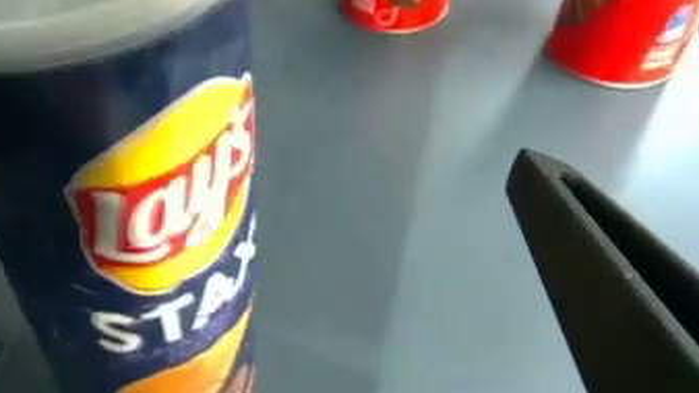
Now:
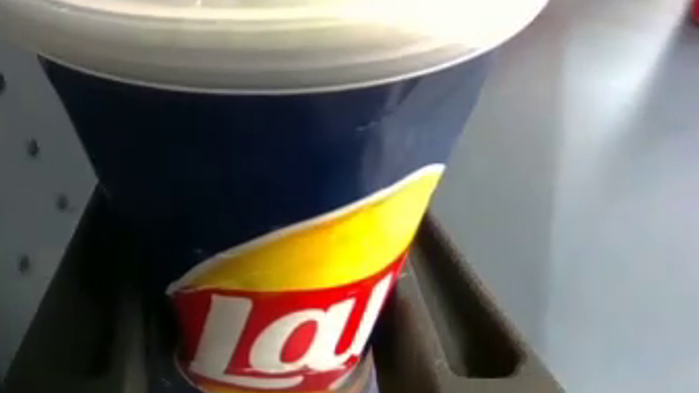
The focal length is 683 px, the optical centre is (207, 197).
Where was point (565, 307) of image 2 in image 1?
[414, 298]
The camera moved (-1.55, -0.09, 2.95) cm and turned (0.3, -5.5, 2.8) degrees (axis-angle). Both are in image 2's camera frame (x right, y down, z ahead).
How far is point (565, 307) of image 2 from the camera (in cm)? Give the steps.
In image 1: (414, 298)
Lens distortion: small
Without the rotation = (414, 298) rotated by (-0.3, 5.5, -2.8) degrees = (493, 293)
Parallax in x = 493 - 565 = -72 px
Pixels from centre = 493 - 207 = 286 px
Depth = (focal length * move right - pixels from centre * move ahead) / parallax = (683 * (-1.55) - 286 * 2.95) / (-72) = (-1058.65 - 843.7) / (-72) = -1902.35 / (-72) = 26.4 cm
